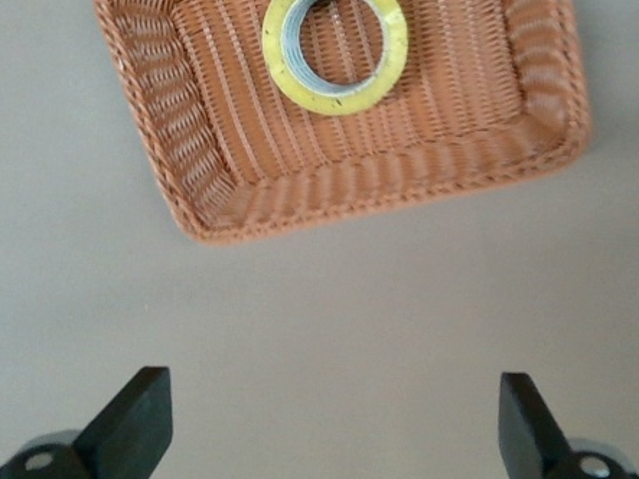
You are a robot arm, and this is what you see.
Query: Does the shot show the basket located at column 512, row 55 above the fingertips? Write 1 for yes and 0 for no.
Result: 1
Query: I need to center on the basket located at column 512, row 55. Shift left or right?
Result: right
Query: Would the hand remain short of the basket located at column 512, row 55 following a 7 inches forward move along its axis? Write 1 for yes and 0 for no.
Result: 1
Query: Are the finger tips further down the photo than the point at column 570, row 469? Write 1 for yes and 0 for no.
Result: 0
